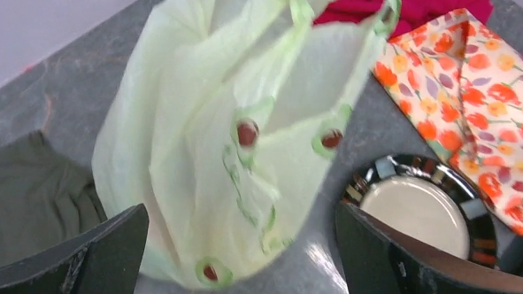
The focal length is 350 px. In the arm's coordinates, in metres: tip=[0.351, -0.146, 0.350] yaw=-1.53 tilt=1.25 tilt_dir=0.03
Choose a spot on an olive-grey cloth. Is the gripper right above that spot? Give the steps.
Olive-grey cloth: at (26, 200)
Spot straight below the gripper: (241, 268)
Error right in the image ≈ -0.282 m
Error up in the image ≈ 0.091 m
Image right, in the arm's axes = (cos(yaw), sin(yaw)) = (cos(-1.53), sin(-1.53)) = (0.041, -0.999)
Image up, in the arm's axes = (-sin(yaw), cos(yaw)) = (0.999, 0.041)
Move = error right × image right + error up × image up = -0.282 × (0.041, -0.999) + 0.091 × (0.999, 0.041) = (0.079, 0.285) m
Target = tip + move = (0.351, -0.146) + (0.079, 0.285) = (0.430, 0.139) m
Length of the move = √(0.079² + 0.285²) = 0.296 m
Lined up (within 0.02 m)? 0.296 ≥ 0.02, so no
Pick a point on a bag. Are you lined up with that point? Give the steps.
Bag: at (220, 134)
Spot straight below the gripper: (241, 268)
Error right in the image ≈ -0.017 m
Error up in the image ≈ 0.102 m
Image right, in the arm's axes = (cos(yaw), sin(yaw)) = (cos(-1.53), sin(-1.53)) = (0.041, -0.999)
Image up, in the arm's axes = (-sin(yaw), cos(yaw)) = (0.999, 0.041)
Move = error right × image right + error up × image up = -0.017 × (0.041, -0.999) + 0.102 × (0.999, 0.041) = (0.101, 0.021) m
Target = tip + move = (0.351, -0.146) + (0.101, 0.021) = (0.452, -0.125) m
Length of the move = √(0.101² + 0.021²) = 0.103 m
Lined up (within 0.02 m)? 0.103 ≥ 0.02, so no
